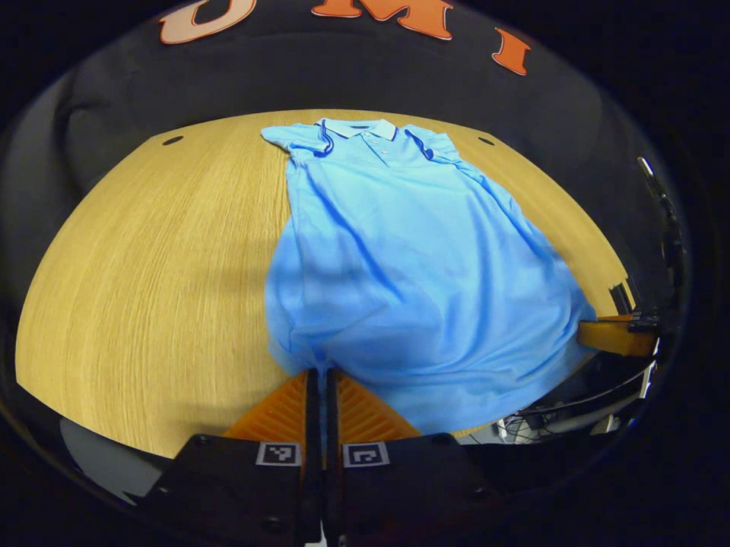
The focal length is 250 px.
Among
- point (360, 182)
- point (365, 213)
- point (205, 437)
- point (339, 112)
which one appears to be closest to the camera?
point (205, 437)

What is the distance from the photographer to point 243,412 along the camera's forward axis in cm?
12.0

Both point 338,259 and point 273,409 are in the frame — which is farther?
point 338,259

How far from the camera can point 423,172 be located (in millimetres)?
323

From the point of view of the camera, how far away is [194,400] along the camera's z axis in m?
0.114

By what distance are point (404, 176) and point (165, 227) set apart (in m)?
0.305

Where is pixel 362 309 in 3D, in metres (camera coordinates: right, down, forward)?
(-0.002, 0.030, 0.177)

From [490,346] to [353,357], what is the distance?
113 mm

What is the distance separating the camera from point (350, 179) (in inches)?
10.73

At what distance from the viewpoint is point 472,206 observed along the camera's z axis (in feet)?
0.952

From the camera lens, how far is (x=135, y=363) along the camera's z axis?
0.113m

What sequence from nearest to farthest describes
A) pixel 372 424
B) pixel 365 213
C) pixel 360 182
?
1. pixel 372 424
2. pixel 365 213
3. pixel 360 182

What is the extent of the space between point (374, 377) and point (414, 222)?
0.175 meters

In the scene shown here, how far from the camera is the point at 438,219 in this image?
258 millimetres

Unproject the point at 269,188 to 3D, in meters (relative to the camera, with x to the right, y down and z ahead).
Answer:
(-0.110, -0.117, 0.258)

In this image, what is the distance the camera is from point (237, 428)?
2.77 inches

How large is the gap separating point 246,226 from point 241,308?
10.2 cm

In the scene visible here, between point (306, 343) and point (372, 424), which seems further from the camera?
point (306, 343)

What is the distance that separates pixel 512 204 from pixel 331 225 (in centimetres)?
27.7

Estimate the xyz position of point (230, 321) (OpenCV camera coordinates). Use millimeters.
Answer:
(-99, 41, 157)

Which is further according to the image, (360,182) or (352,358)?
(360,182)

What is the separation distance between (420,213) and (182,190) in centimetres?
30.8

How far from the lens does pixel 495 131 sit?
648 millimetres
